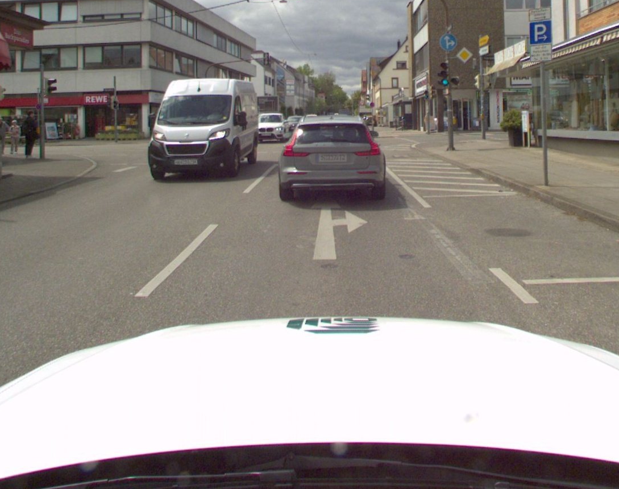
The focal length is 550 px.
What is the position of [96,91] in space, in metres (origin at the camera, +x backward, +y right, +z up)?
(-40.71, -16.10, 11.36)

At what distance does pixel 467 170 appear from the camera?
13.7 m

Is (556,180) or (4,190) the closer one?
(556,180)

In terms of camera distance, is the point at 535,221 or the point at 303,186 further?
the point at 303,186

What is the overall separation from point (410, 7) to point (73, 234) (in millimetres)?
42141

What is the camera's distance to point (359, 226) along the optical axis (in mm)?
7588

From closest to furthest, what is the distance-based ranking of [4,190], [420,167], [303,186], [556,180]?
[303,186], [556,180], [4,190], [420,167]

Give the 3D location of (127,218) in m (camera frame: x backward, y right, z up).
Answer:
(-8.52, -2.73, 0.42)

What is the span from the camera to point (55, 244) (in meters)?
7.05

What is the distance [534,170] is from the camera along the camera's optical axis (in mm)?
12087

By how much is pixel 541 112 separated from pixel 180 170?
473 inches

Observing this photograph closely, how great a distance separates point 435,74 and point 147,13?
2223 cm

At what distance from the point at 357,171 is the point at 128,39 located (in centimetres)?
3682

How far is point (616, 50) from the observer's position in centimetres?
1287

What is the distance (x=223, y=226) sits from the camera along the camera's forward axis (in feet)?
25.3

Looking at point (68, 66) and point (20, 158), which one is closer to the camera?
point (20, 158)

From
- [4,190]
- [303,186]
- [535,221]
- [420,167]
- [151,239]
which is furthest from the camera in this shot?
[420,167]

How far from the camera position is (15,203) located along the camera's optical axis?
1044 cm

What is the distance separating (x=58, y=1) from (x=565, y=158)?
133ft

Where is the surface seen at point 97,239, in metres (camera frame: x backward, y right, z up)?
(-7.27, -2.69, 0.11)

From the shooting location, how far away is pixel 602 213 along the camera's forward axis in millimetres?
7380

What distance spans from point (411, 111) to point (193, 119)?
41.4m

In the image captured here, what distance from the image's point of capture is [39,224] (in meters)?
8.44
